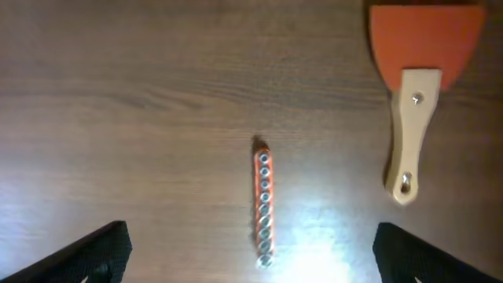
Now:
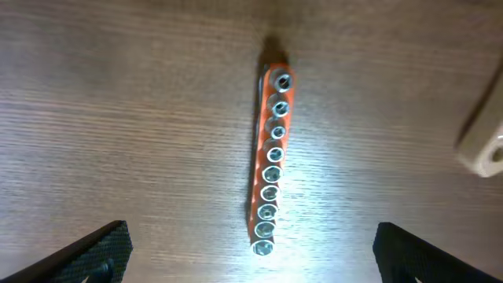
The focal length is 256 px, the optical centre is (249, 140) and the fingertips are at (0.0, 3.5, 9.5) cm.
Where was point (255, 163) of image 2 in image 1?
[256, 204]
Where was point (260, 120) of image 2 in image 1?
[256, 178]
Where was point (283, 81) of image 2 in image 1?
[263, 157]
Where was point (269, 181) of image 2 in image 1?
[264, 213]
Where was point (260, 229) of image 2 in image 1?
[262, 247]
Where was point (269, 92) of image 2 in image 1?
[258, 163]
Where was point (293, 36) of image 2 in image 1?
[269, 133]
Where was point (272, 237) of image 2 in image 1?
[271, 252]
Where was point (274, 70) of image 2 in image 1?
[260, 151]
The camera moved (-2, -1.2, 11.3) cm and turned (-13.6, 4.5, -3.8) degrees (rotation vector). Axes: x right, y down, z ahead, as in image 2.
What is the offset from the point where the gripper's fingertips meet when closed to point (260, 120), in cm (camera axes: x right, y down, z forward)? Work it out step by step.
Match in image 1: (256, 178)
Lens distortion: small
Without the rotation = (256, 178) rotated by (13.6, -4.5, 3.8) degrees = (235, 117)
Parallax in x = 235 - 260 = -25 px
Pixels from centre = 235 - 249 = -14 px
Depth = (focal length * move right - pixels from centre * move ahead) / parallax = (256 * (-2) - (-14) * 11.3) / (-25) = (-512 - (-158.2)) / (-25) = -353.8 / (-25) = 14.2 cm
Right of the camera = (x - centre x) * depth / focal length = (260 - 249) * 14.2 / 256 = 0.6 cm
Down from the camera = (y - centre y) * depth / focal length = (120 - 140) * 14.2 / 256 = -1.1 cm
From the fingertips = (right, down, depth) - fingertips = (0.6, -1.1, 14.2) - (0.0, 3.5, 9.5) = (0.6, -4.6, 4.7) cm
Between the fingers? no
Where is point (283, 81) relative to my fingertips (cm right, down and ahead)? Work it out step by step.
Match in image 1: (263, 157)
Lens distortion: small
Without the rotation = (263, 157) rotated by (13.6, -4.5, 3.8) degrees = (244, 96)
Parallax in x = 244 - 283 = -39 px
Pixels from centre = 244 - 249 = -5 px
Depth = (focal length * move right - pixels from centre * move ahead) / parallax = (256 * (-2) - (-5) * 11.3) / (-39) = (-512 - (-56.5)) / (-39) = -455.5 / (-39) = 11.7 cm
Right of the camera = (x - centre x) * depth / focal length = (283 - 249) * 11.7 / 256 = 1.6 cm
Down from the camera = (y - centre y) * depth / focal length = (81 - 140) * 11.7 / 256 = -2.7 cm
From the fingertips = (right, down, depth) - fingertips = (1.6, -2.7, 11.7) - (0.0, 3.5, 9.5) = (1.6, -6.2, 2.2) cm
Between the fingers? no
